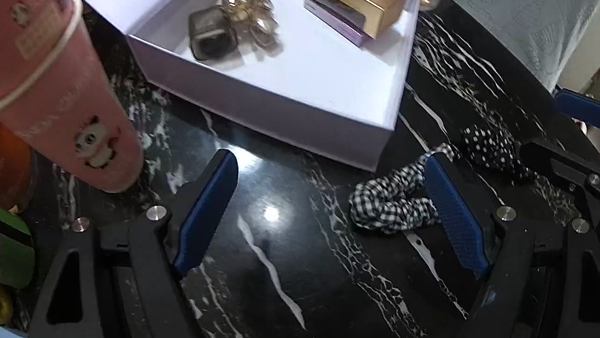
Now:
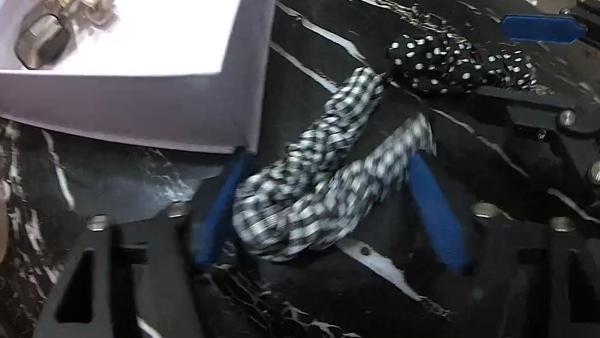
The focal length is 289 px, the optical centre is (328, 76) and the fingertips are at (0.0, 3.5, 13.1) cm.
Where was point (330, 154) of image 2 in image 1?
[412, 184]
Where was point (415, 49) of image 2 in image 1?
[478, 136]
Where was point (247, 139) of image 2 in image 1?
[375, 163]
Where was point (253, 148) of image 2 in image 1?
[374, 168]
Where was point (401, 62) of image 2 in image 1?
[468, 141]
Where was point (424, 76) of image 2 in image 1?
[479, 153]
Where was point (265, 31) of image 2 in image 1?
[397, 101]
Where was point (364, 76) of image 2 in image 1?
[446, 149]
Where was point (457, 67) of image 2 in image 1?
[499, 153]
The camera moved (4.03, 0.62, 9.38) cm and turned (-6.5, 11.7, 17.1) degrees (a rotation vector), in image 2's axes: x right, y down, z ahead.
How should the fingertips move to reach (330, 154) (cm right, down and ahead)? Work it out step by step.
Match in image 1: (412, 184)
Lens distortion: too large to triangulate
Estimated depth ≈ 11.5 cm
Right of the camera = (x - centre x) * depth / focal length = (330 - 328) * 11.5 / 289 = 0.1 cm
Down from the camera = (y - centre y) * depth / focal length = (154 - 76) * 11.5 / 289 = 3.1 cm
From the fingertips = (right, down, depth) - fingertips = (0.1, 3.1, 11.5) - (0.0, 3.5, 13.1) = (0.1, -0.4, -1.6) cm
If I closed now, would that point be between the fingertips? yes
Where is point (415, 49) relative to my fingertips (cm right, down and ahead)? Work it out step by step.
Match in image 1: (478, 136)
Lens distortion: too large to triangulate
Estimated depth ≈ 14.0 cm
Right of the camera = (x - centre x) * depth / focal length = (415 - 328) * 14.0 / 289 = 4.2 cm
Down from the camera = (y - centre y) * depth / focal length = (49 - 76) * 14.0 / 289 = -1.3 cm
From the fingertips = (right, down, depth) - fingertips = (4.2, -1.3, 14.0) - (0.0, 3.5, 13.1) = (4.2, -4.8, 0.9) cm
If I closed now, would that point be between the fingertips? no
